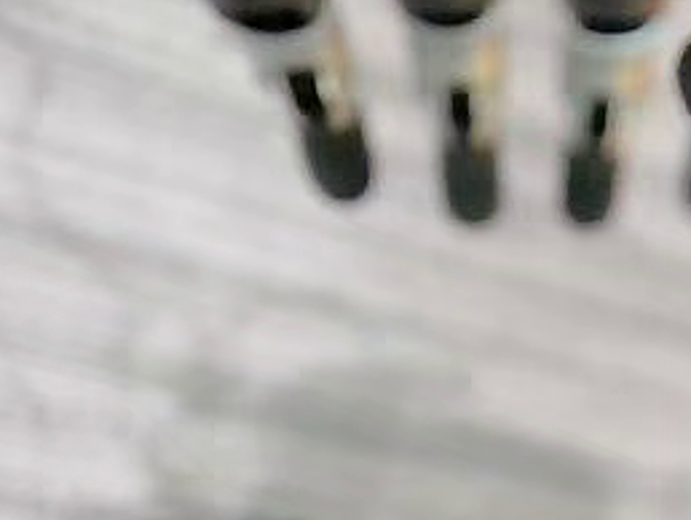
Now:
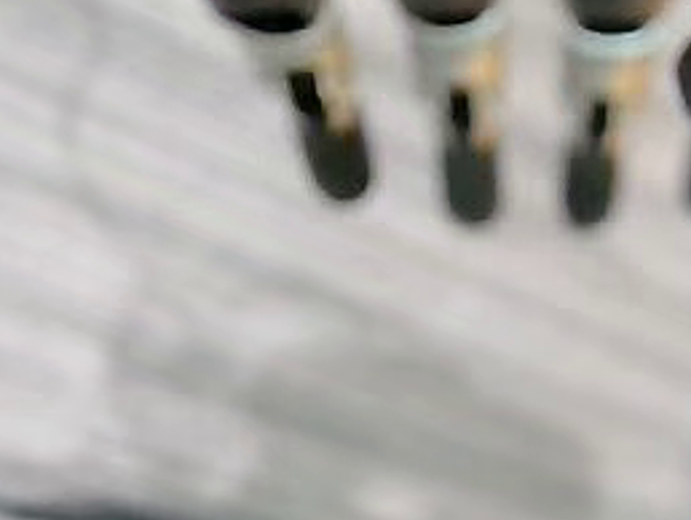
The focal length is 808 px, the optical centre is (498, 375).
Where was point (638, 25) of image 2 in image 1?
on the gripper
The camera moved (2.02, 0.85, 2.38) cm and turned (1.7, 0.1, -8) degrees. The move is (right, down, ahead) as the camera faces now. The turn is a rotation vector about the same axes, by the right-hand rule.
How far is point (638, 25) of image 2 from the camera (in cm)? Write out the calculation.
Same point in image 1: it moves with the camera, so can't triangulate
Depth by eye ≈ 13.0 cm
